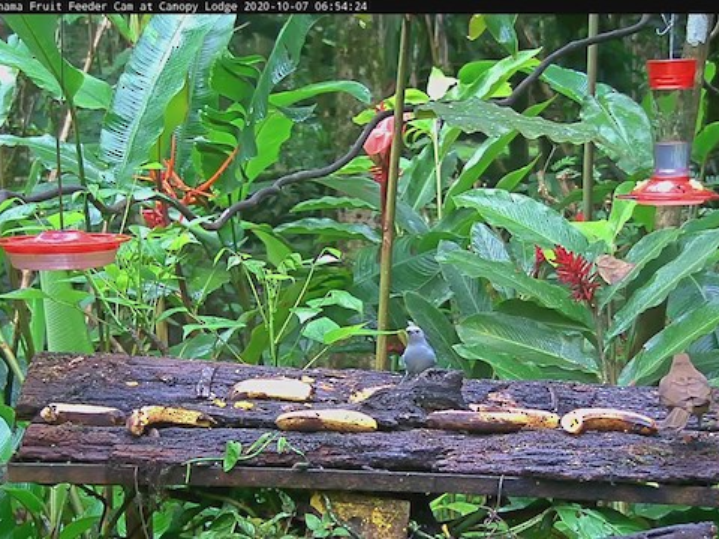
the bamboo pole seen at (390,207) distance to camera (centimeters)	330
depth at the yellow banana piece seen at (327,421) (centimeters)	265
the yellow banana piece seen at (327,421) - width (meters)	0.03
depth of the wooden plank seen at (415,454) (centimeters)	257
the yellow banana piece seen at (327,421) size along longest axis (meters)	0.17
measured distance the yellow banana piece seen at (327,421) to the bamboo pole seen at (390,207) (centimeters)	77
